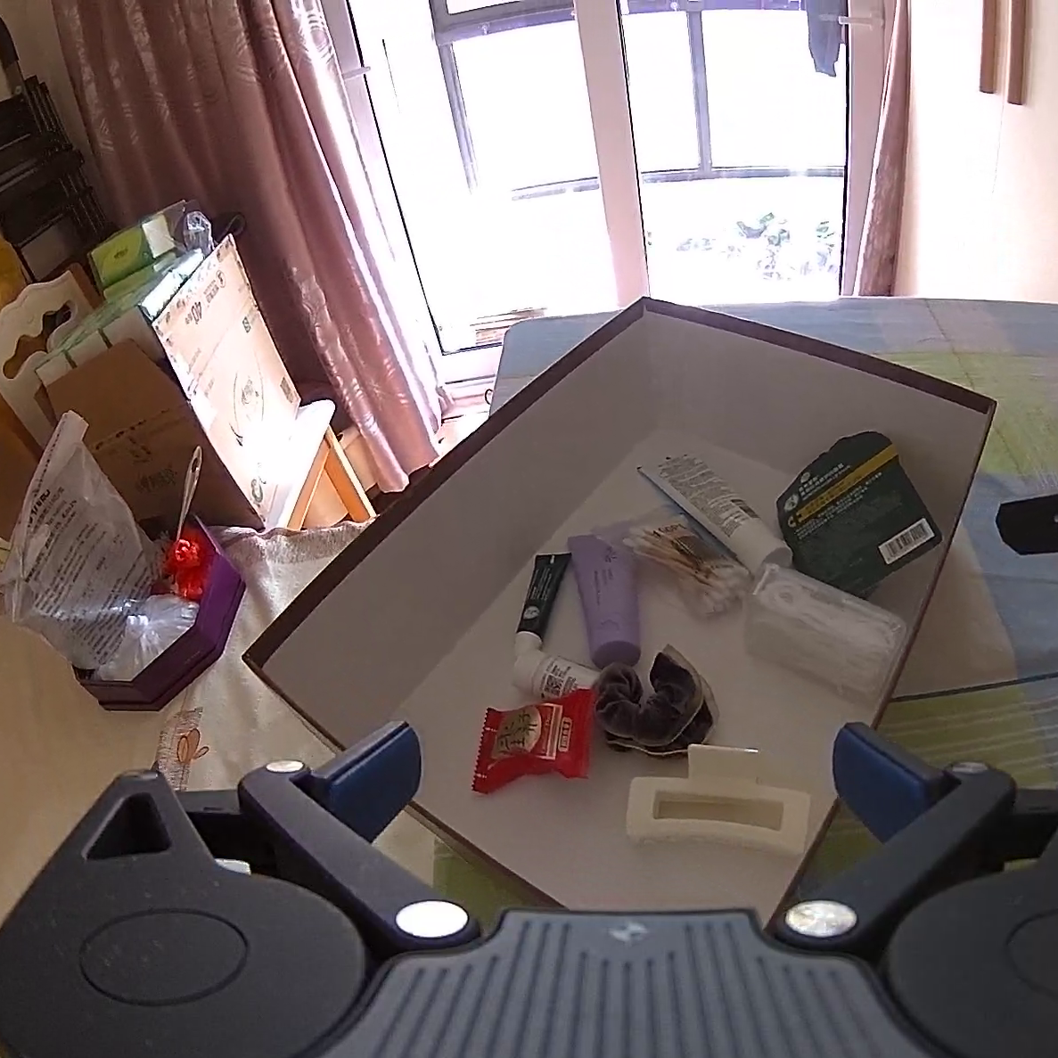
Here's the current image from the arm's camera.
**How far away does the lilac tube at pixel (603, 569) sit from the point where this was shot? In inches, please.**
16.0 in

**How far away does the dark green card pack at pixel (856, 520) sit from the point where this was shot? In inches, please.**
15.1 in

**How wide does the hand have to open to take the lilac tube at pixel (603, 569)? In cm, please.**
3.2 cm

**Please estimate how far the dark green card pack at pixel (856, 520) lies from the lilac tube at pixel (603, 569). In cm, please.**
15.6 cm

